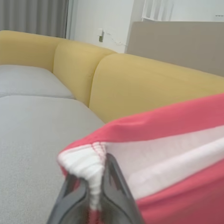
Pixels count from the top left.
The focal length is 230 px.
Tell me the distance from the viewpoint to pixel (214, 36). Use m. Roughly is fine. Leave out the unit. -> 1.1
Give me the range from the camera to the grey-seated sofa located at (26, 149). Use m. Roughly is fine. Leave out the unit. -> 0.8
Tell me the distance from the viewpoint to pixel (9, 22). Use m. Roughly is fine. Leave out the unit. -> 3.1
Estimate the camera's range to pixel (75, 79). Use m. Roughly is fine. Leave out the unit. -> 1.8
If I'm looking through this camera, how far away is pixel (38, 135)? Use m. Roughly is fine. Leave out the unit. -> 0.9
